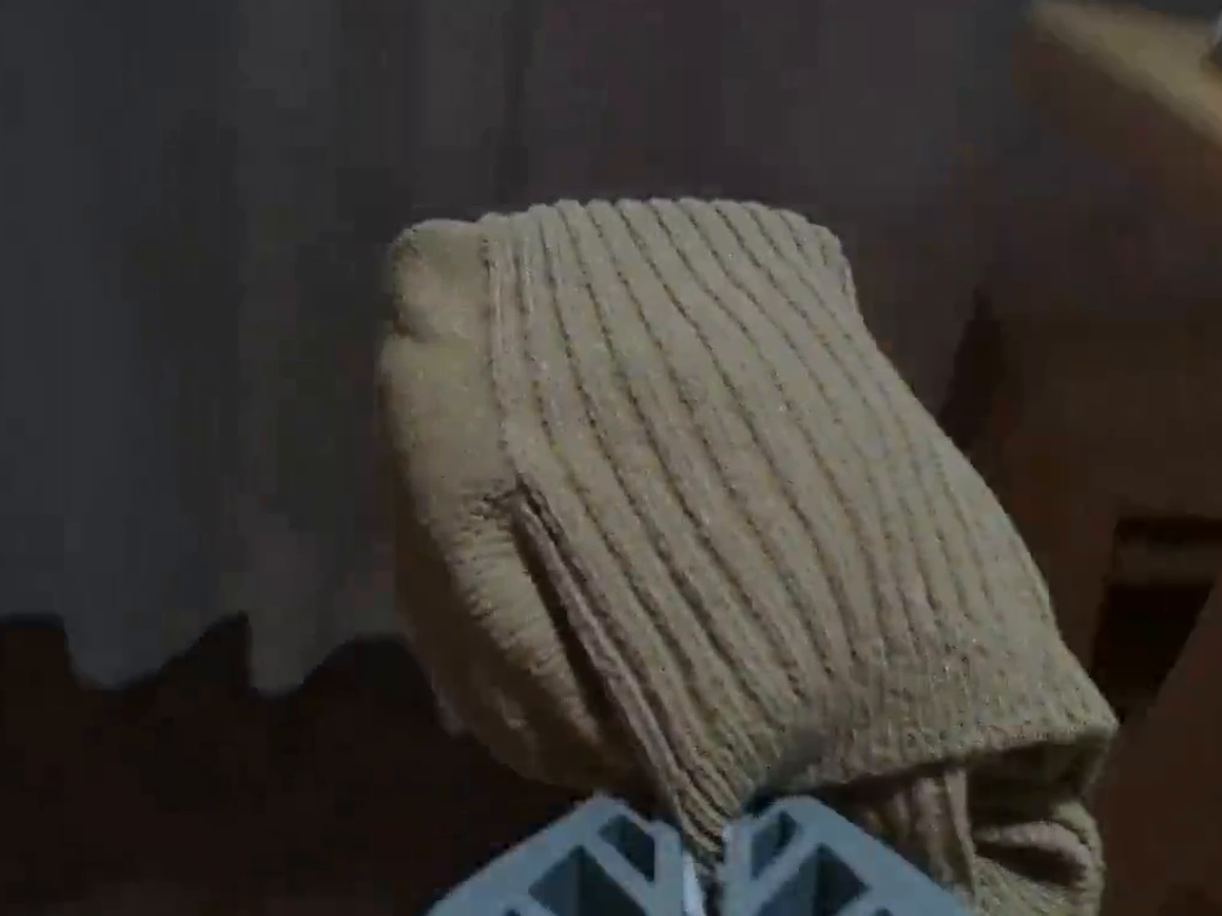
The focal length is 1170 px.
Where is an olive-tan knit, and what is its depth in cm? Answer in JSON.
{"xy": [702, 570], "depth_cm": 12.9}
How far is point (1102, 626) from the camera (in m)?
0.869
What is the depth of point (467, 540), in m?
0.129
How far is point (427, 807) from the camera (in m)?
0.968
